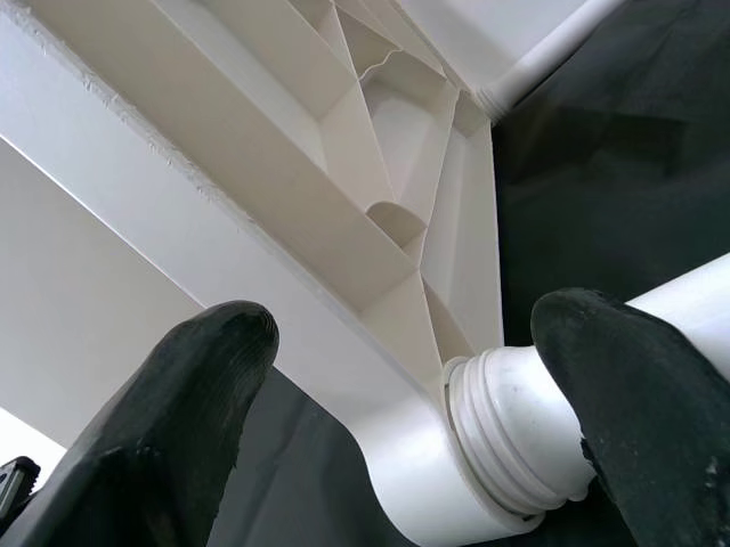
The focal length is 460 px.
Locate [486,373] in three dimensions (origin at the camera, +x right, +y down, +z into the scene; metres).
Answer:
(0.035, 0.031, 0.133)

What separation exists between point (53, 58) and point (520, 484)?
16.5cm

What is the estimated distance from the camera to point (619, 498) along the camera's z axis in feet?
0.247

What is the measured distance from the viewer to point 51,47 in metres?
0.116

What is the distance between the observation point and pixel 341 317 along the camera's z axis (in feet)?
0.444

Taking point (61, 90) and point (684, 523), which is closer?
point (684, 523)

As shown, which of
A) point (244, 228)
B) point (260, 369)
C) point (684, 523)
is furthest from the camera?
point (244, 228)

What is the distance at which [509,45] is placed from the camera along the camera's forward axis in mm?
509

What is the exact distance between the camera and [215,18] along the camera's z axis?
239 millimetres

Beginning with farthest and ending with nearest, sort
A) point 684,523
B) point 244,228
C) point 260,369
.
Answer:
point 244,228 → point 260,369 → point 684,523

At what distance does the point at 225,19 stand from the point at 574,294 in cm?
23.1

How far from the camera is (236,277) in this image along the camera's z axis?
134mm

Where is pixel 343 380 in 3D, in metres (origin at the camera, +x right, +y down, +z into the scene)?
(-0.007, 0.035, 0.142)

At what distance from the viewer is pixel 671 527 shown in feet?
0.210

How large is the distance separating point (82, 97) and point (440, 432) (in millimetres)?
133

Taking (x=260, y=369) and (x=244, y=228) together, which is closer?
(x=260, y=369)

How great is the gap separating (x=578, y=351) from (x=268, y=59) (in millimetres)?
222

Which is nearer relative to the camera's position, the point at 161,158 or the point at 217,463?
the point at 217,463

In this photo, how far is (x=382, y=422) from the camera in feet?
0.471

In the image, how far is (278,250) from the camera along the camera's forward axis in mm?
132

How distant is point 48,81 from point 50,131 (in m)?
0.013

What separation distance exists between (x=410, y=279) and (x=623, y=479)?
98mm

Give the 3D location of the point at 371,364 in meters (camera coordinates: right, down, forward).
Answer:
(0.002, 0.029, 0.138)
